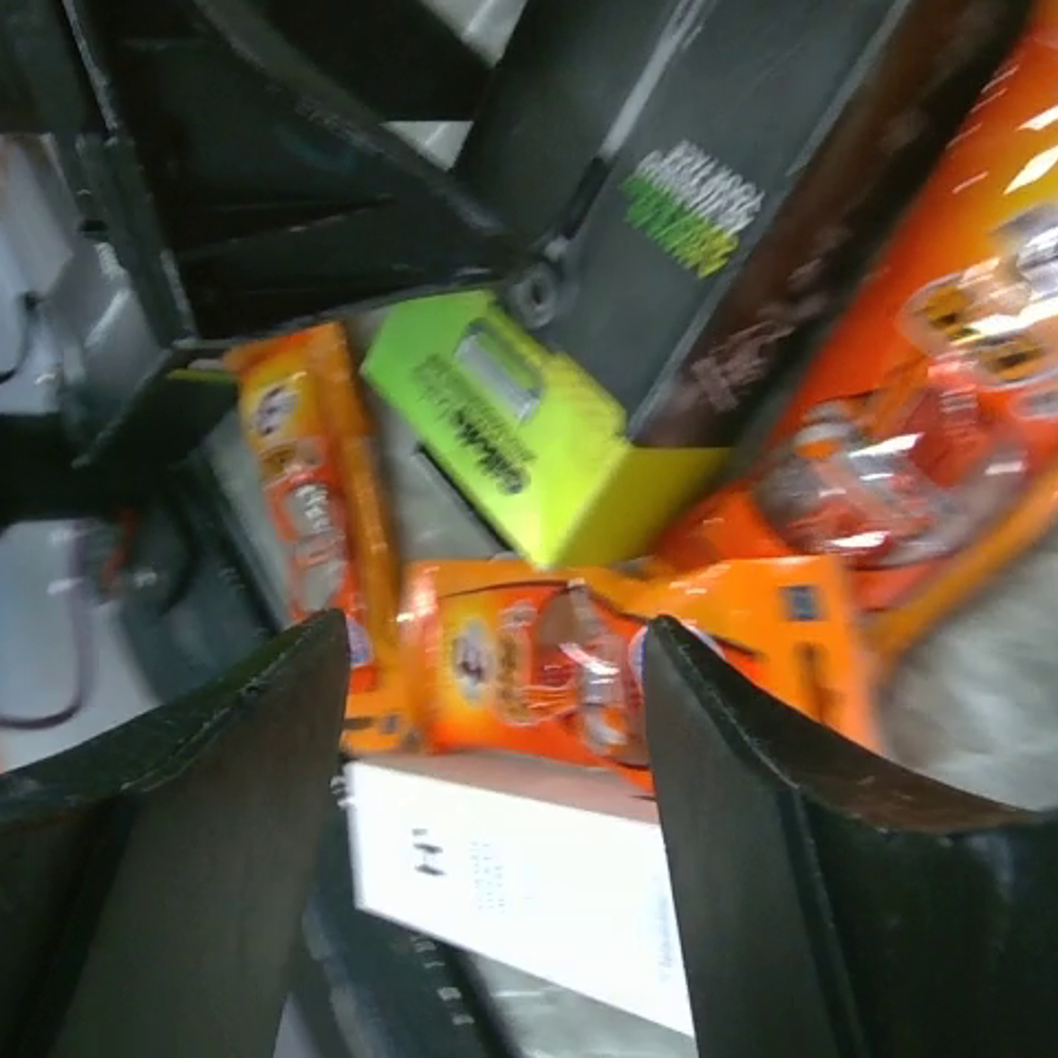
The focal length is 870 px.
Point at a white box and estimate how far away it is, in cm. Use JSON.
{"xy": [521, 860], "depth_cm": 27.2}
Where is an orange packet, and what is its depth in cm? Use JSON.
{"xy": [521, 655], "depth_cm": 28.7}
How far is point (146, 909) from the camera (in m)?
0.07
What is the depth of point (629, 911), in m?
0.24
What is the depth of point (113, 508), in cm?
49.4
